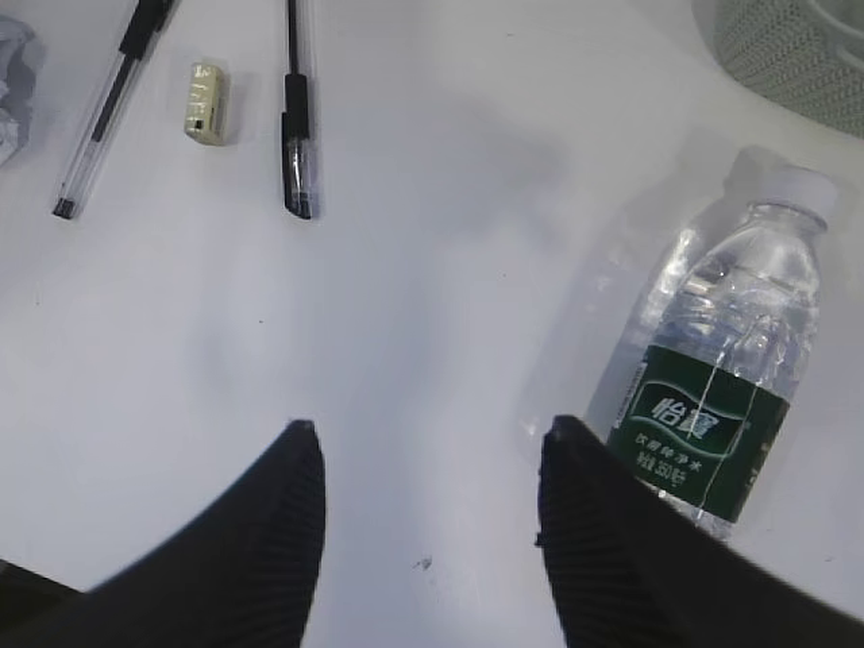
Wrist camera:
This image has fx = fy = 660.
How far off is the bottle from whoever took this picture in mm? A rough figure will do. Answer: About 262 mm from the camera.
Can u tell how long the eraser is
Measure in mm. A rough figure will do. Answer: Around 36 mm long.
